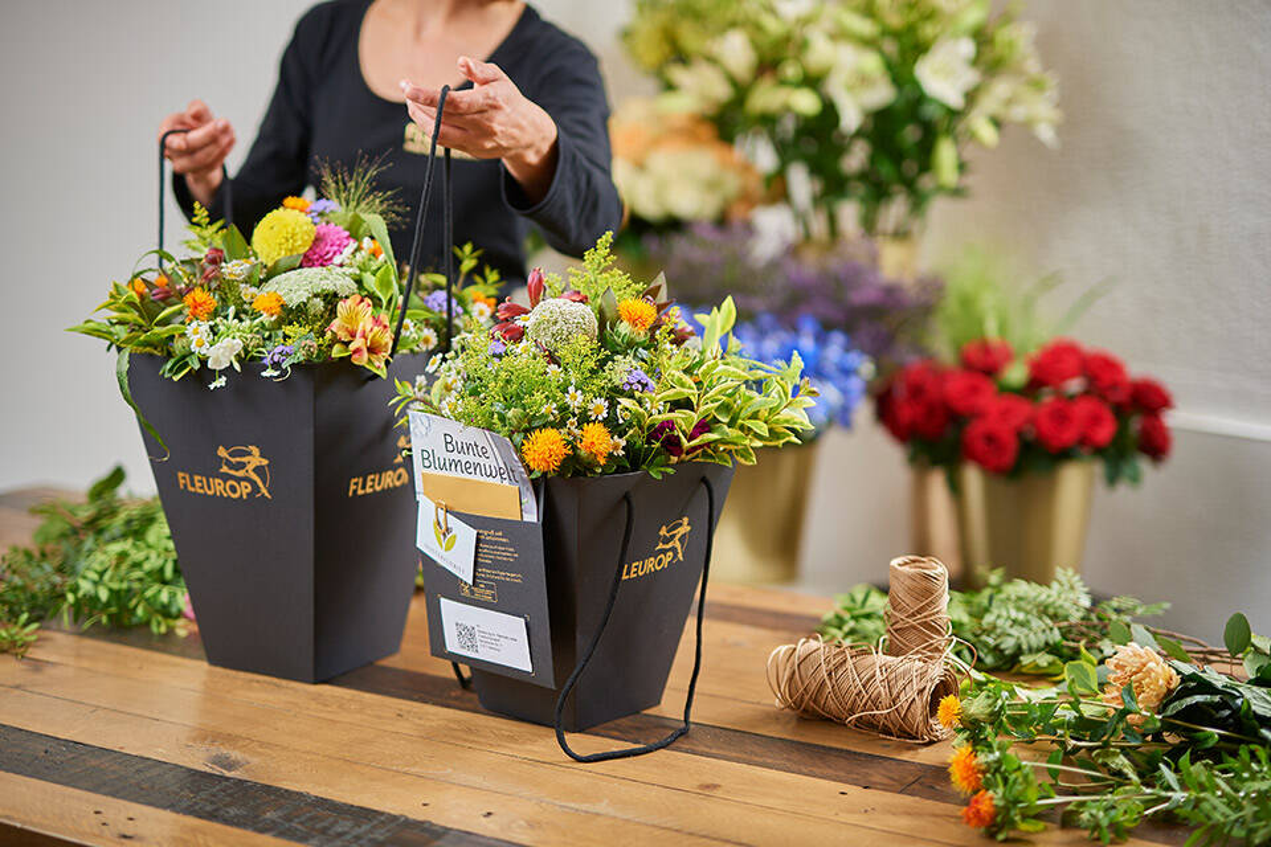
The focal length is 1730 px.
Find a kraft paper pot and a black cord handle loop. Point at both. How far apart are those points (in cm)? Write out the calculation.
Kraft paper pot: pixel (287, 511), depth ≈ 148.6 cm
Black cord handle loop: pixel (604, 625), depth ≈ 138.1 cm
Difference in the image plane ≈ 28.7 cm
Depth difference = 148.6 - 138.1 = 10.5 cm
Total distance = sqrt(difference in the image plane^2 + depth difference^2) = sqrt(28.7^2 + 10.5^2) = 30.6 cm
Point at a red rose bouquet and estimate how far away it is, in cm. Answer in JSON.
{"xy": [1026, 410], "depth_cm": 238.6}
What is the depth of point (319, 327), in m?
1.456
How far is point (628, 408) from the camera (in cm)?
135.9
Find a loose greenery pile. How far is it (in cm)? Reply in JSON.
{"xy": [1018, 624], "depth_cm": 158.3}
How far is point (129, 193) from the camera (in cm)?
319.9
